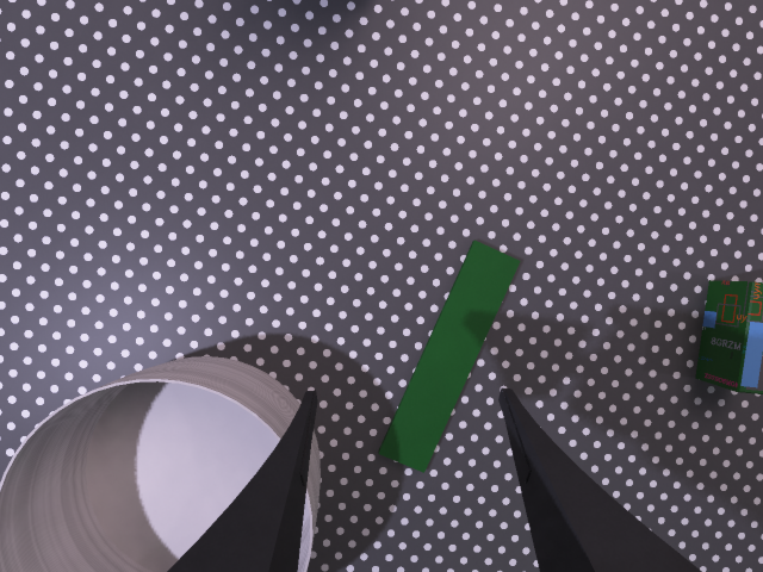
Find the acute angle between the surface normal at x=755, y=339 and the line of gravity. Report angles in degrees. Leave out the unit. 0
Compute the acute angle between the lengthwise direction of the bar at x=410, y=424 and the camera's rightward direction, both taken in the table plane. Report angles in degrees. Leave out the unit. 66
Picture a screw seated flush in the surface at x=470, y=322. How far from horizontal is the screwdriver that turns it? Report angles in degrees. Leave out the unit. 90
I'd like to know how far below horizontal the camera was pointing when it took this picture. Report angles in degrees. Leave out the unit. 86
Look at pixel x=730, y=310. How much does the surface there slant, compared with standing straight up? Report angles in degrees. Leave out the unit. 0
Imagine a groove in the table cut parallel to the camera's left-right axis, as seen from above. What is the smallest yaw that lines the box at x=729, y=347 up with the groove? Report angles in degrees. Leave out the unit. 84
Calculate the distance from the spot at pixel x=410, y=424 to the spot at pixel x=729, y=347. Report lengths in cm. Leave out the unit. 18
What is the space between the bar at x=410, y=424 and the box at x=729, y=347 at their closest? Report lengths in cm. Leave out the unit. 12
